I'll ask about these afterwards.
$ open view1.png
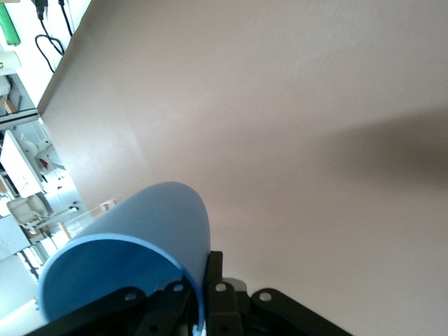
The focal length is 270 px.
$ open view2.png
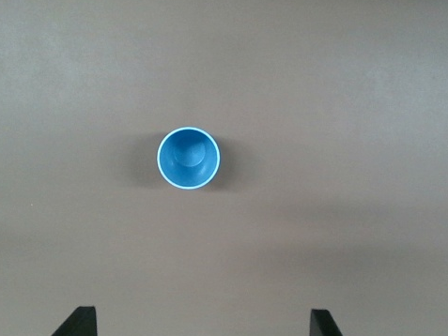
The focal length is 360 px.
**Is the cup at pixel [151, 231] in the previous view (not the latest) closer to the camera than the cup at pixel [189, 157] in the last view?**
yes

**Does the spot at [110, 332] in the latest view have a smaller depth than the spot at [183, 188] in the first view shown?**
no

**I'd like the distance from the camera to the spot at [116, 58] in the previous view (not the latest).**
58.0cm

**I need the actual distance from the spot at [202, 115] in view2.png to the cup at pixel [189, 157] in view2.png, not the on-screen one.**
6.7cm

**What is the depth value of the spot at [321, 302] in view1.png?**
46.9cm

